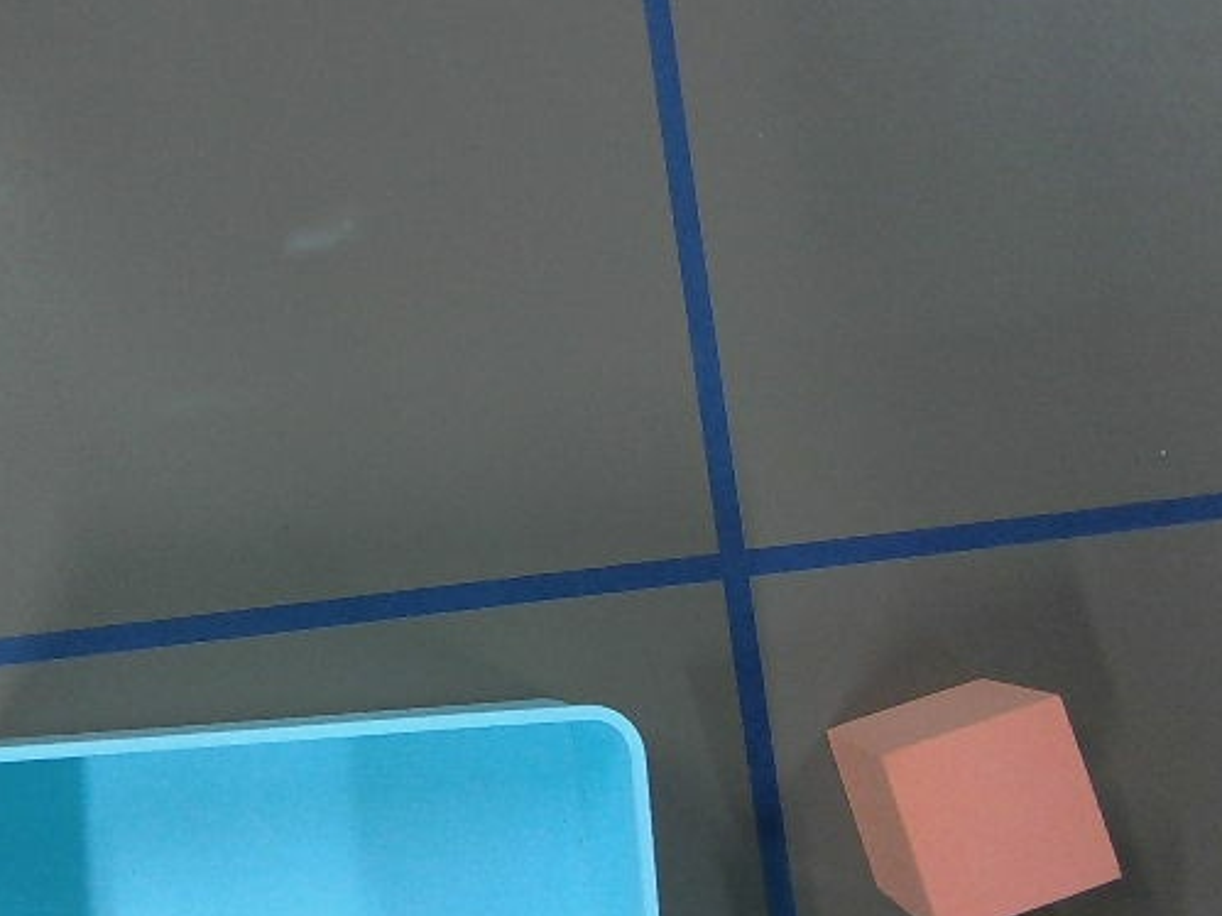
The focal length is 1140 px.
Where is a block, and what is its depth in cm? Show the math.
Location: (966, 780)
Endpoints: (936, 693), (1010, 914)
Size in the image = √((1010 - 936)² + (914 - 693)²) = 233 px
Actual size ≈ 7.6 cm
Distance from the camera = focal length × actual size / size in the image = 1140 × 7.6 / 233 = 37.2 cm
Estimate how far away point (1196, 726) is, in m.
0.424
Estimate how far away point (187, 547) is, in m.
0.425
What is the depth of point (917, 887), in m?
0.367
